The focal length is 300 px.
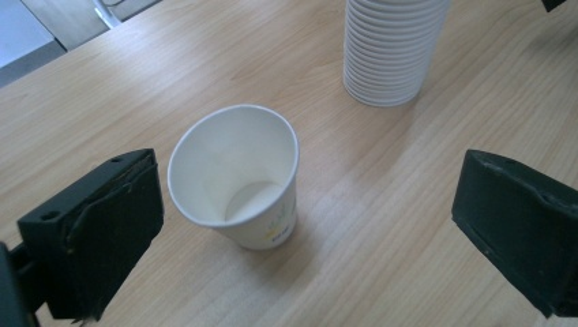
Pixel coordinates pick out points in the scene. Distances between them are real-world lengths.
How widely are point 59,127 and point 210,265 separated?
0.229 m

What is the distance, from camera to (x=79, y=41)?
5.300 feet

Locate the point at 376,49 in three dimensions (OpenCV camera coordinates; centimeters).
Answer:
(6.5, -8.5, 21.9)

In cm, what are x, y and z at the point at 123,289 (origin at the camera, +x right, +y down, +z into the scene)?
(-11.7, 8.9, 20.7)

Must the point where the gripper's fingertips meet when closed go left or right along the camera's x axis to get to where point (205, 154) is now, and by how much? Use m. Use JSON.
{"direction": "left", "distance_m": 0.063}

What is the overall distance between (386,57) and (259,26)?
0.614 ft

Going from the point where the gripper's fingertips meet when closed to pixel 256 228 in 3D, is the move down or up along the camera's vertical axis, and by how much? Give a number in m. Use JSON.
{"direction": "down", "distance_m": 0.033}

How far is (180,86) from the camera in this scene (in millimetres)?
311

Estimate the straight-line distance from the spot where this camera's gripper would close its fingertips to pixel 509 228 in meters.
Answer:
0.061

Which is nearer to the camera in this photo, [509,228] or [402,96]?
[509,228]

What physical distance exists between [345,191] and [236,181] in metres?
0.084

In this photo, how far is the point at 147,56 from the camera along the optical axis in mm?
346

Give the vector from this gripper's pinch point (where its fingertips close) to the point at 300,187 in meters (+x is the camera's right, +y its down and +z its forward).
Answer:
(-0.001, 0.017, 0.121)

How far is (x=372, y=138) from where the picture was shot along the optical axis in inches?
9.76

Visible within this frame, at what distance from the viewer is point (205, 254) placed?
21.3 centimetres

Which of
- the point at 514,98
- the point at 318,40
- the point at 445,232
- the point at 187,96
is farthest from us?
the point at 318,40

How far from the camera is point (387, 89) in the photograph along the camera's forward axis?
0.808 ft

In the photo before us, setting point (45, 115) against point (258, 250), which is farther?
point (45, 115)

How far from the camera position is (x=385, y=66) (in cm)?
22.8

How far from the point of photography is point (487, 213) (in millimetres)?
77

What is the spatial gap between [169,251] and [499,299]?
219 mm

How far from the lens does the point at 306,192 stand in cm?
22.9

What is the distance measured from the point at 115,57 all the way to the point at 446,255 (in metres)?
0.396

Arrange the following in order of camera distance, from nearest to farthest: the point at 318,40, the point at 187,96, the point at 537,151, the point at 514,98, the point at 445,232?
the point at 445,232 < the point at 537,151 < the point at 514,98 < the point at 187,96 < the point at 318,40

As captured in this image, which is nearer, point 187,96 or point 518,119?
point 518,119

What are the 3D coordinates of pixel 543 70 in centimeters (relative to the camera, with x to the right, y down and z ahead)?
(22.9, -8.4, 26.5)

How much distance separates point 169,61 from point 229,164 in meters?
0.195
